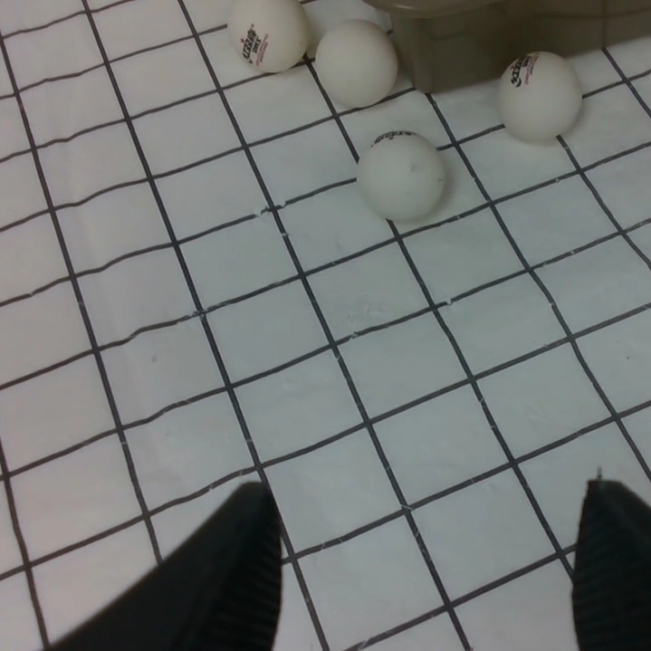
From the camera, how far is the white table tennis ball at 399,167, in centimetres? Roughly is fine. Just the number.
36
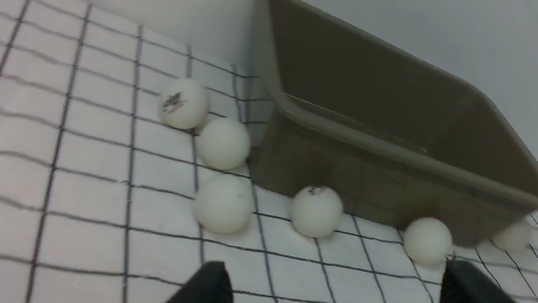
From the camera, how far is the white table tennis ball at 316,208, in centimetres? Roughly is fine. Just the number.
43
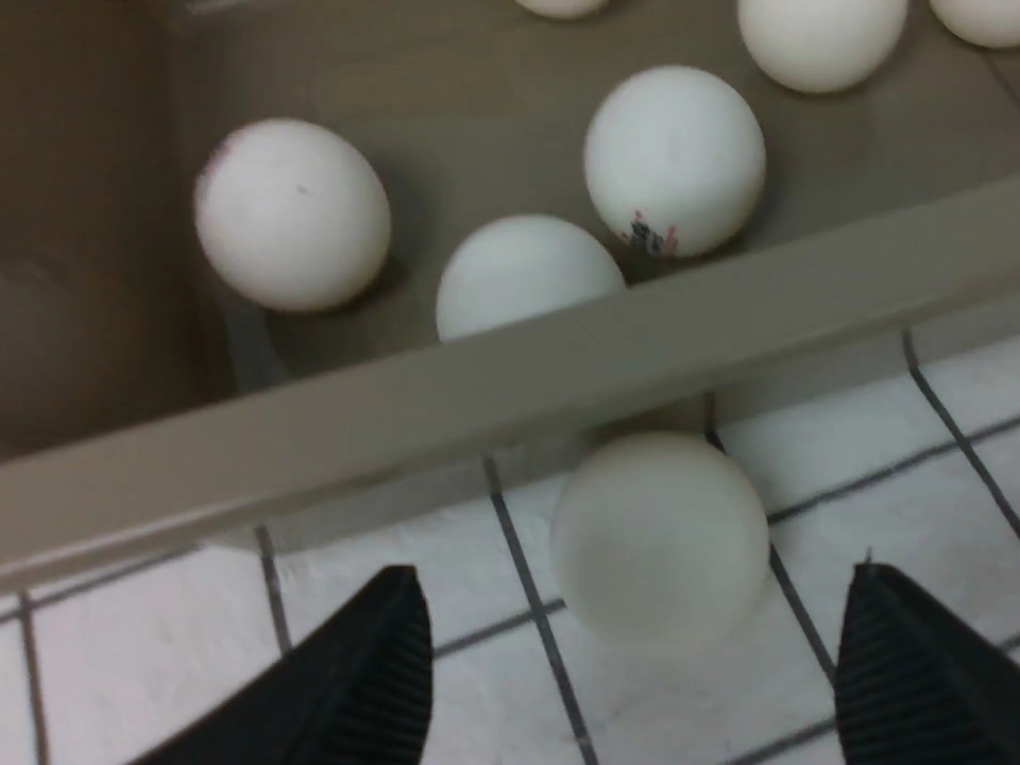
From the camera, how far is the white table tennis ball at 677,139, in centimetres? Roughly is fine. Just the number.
20
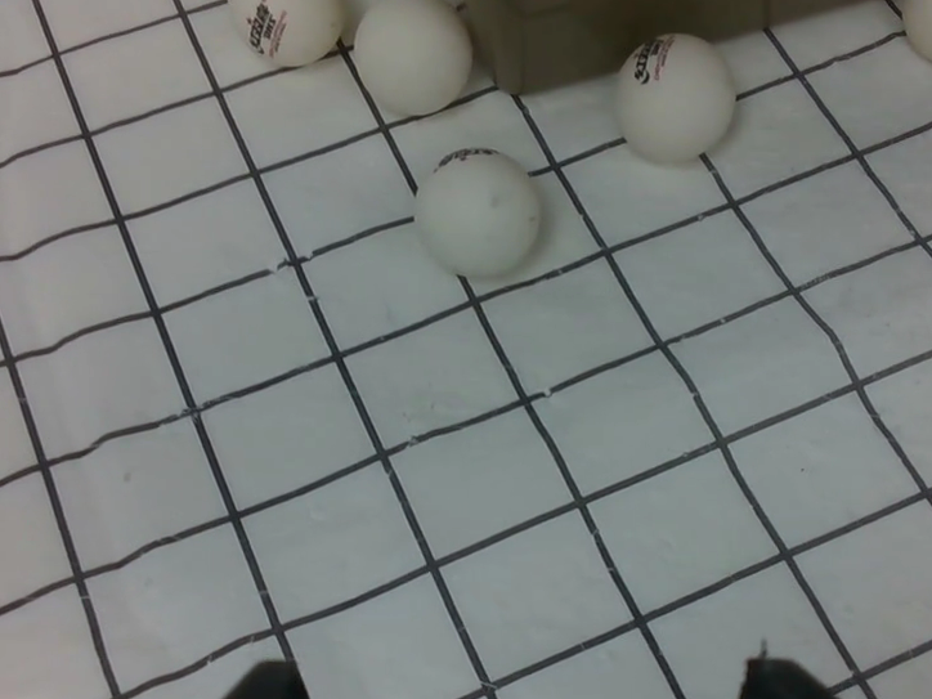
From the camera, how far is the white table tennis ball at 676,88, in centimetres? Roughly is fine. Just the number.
37
